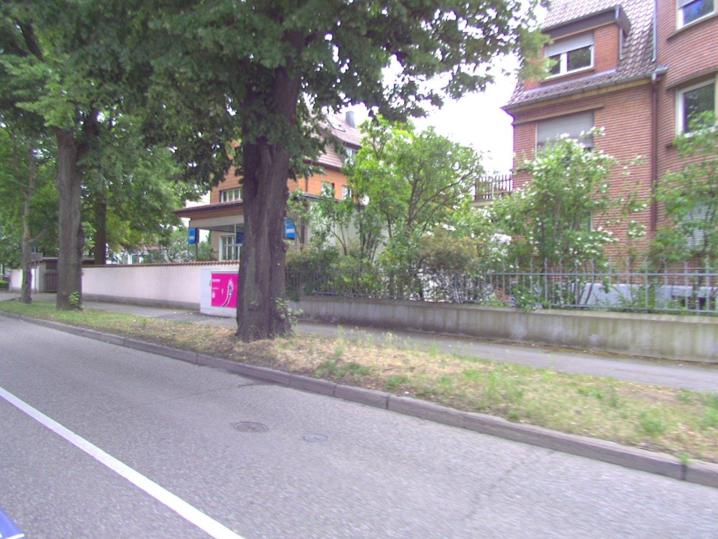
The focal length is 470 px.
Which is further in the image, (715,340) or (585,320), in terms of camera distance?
(585,320)

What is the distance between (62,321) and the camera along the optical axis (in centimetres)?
1372

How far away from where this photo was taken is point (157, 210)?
28.8 m

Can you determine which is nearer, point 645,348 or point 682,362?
point 682,362

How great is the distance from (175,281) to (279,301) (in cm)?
1177

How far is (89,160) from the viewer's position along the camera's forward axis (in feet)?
50.6

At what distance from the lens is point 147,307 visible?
1957 cm

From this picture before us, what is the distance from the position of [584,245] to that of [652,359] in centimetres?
240

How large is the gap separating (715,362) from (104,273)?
24.4 metres

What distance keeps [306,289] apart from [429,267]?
3748 millimetres

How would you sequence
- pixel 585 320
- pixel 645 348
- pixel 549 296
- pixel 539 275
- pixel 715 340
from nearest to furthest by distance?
pixel 715 340 → pixel 645 348 → pixel 585 320 → pixel 549 296 → pixel 539 275

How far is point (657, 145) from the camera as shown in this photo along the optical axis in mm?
13352

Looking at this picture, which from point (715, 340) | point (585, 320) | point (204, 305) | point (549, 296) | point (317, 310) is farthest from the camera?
point (204, 305)

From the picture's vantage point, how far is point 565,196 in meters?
9.85

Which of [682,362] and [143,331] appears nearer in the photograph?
[682,362]

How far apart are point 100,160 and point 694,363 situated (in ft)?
57.4

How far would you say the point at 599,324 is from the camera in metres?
8.83

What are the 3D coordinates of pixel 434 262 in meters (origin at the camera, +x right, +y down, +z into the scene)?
(1.74, -0.15, 10.90)

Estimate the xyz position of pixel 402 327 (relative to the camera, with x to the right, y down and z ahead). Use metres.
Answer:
(1.08, 1.38, 11.68)

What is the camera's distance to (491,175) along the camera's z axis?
13518 millimetres

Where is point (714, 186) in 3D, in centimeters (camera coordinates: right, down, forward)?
(656, -149, 881)

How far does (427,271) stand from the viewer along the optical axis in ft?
37.7

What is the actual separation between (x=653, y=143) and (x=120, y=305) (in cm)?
2079
